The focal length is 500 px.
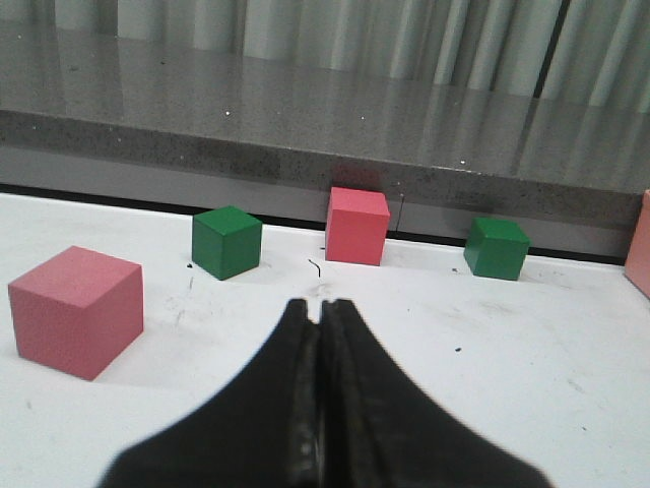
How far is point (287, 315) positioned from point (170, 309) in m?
0.33

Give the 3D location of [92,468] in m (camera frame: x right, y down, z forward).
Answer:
(-0.131, 0.139, 0.283)

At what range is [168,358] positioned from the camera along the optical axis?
14.47 inches

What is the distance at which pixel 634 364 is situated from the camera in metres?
0.44

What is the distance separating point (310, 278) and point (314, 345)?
384 mm

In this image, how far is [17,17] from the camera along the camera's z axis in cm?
111.6

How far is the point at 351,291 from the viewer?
1.583 ft

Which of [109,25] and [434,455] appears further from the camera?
[109,25]

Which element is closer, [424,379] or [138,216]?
[424,379]

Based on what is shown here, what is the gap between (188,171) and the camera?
1.855 feet

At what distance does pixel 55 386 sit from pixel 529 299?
427mm

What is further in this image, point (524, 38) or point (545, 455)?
point (524, 38)

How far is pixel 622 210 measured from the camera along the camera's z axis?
0.58 m

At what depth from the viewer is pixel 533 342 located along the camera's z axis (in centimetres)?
44.7

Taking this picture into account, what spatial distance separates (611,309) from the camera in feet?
1.69

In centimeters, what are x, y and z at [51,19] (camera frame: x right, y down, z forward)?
(-62.6, -45.9, 114.4)

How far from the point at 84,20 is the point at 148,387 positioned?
103.7 centimetres

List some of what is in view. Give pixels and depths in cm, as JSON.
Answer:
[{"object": "large pink cube", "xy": [75, 310], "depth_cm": 31.6}]
